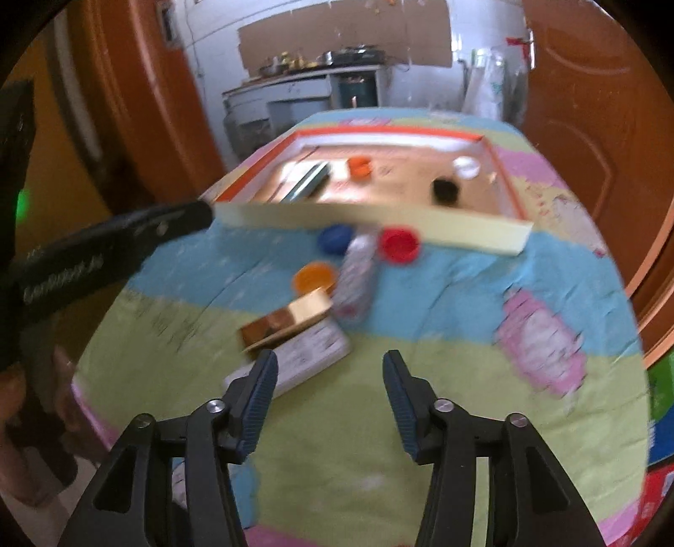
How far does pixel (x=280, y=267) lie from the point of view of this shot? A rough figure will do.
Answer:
about 0.21 meters
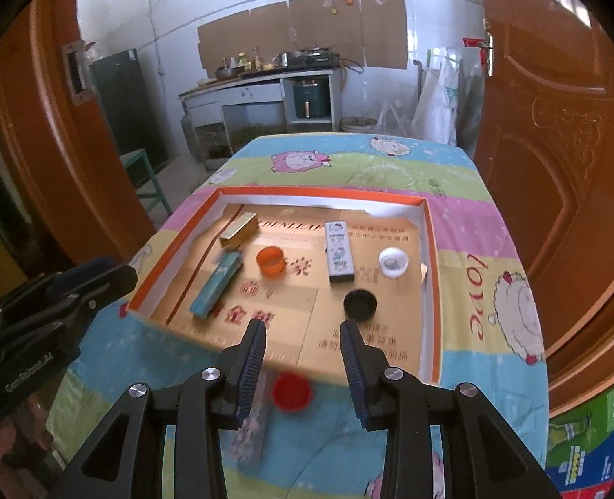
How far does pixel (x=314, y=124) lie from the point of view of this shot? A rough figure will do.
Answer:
about 1.63 meters
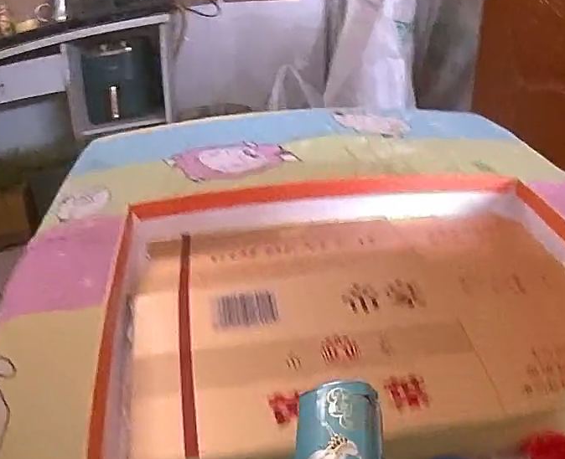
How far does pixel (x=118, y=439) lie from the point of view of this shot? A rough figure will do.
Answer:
about 0.21 meters
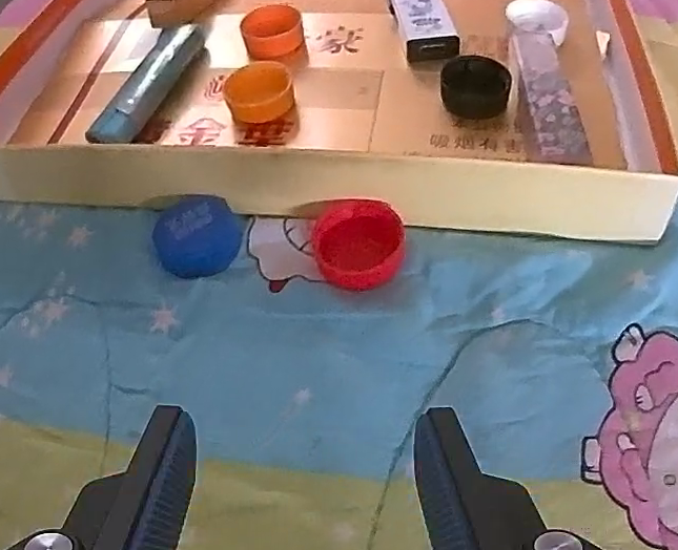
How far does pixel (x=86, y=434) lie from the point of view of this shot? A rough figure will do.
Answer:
about 0.19 meters
